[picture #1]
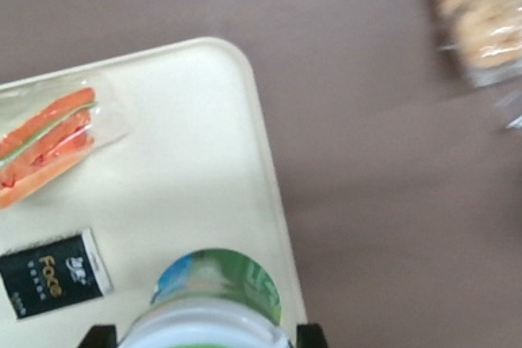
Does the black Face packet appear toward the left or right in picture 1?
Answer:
Left
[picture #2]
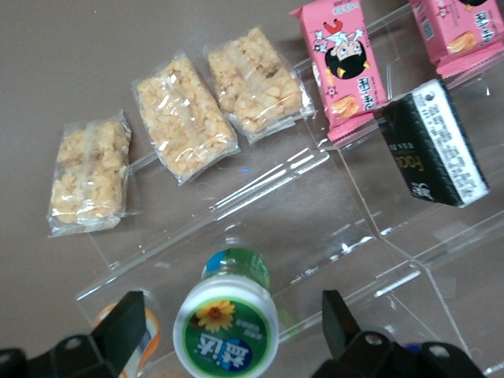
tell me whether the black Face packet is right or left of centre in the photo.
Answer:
Right
